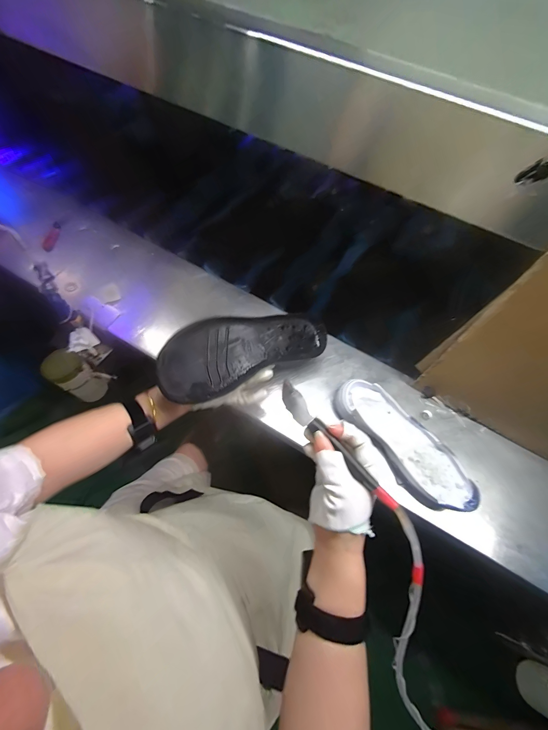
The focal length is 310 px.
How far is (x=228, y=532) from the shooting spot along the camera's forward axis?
48.2 cm

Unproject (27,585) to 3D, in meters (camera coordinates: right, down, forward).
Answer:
(-0.153, 0.137, 0.190)

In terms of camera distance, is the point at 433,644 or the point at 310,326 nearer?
the point at 310,326

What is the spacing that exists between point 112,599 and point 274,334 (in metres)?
0.406

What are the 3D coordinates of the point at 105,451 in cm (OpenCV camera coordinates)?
(-22.7, 11.7, 41.2)

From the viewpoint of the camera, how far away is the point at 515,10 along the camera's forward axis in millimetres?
588

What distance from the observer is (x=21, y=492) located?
0.298 m

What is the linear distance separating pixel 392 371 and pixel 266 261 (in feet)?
1.322

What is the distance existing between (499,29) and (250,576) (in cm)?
110.7

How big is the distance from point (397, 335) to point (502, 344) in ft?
0.634

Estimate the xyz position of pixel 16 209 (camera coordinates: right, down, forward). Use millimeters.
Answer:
(-650, -394, 773)

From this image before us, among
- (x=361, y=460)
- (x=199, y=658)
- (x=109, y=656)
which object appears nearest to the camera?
(x=109, y=656)

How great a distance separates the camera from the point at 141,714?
0.547 ft

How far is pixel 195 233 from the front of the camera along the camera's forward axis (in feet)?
2.669

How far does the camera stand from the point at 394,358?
680 millimetres

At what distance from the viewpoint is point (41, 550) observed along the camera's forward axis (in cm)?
21.3

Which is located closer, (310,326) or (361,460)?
(361,460)

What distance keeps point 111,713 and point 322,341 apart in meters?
0.513

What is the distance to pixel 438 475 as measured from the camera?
526 mm

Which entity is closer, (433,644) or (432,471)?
(432,471)

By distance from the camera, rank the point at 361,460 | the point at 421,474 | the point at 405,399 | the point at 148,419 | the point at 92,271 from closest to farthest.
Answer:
the point at 361,460 → the point at 148,419 → the point at 421,474 → the point at 405,399 → the point at 92,271

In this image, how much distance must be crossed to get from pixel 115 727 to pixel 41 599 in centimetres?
7.9

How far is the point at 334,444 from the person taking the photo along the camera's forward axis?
0.314 m
